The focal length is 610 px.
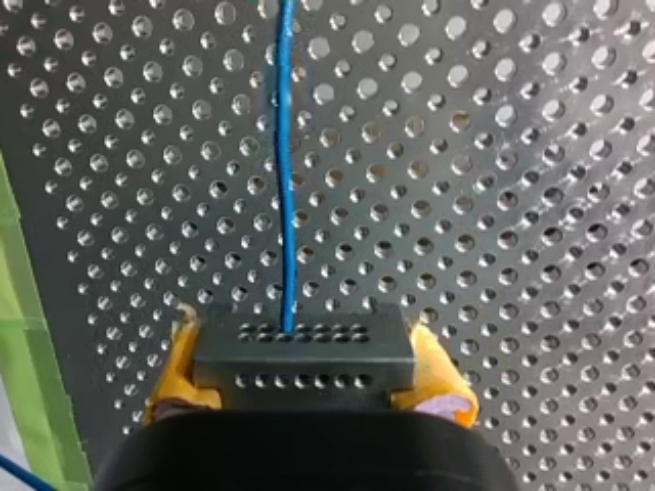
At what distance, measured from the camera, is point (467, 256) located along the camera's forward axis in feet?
1.031

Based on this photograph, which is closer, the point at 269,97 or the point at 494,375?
the point at 269,97

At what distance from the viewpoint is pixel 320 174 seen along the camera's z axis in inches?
11.99

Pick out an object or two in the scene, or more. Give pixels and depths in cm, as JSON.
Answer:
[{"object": "connector", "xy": [303, 344], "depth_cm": 11.8}]

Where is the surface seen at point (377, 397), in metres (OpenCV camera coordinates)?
(0.009, 0.029, 0.117)

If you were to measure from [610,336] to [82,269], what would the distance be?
0.284 metres

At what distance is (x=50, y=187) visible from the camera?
0.322 m

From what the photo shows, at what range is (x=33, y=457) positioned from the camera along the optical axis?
39.9 cm

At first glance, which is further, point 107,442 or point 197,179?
point 107,442

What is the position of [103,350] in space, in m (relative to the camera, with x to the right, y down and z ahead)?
(-0.134, 0.063, 0.361)

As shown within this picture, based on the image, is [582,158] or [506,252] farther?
[506,252]

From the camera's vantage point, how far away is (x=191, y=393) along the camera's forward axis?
11.3 cm

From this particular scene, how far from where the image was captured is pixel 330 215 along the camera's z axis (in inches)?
12.29

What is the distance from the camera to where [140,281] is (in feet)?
1.107

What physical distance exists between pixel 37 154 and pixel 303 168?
0.139 m

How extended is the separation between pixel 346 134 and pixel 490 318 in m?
0.122

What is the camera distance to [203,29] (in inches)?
11.13

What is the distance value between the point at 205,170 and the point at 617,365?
0.773 feet
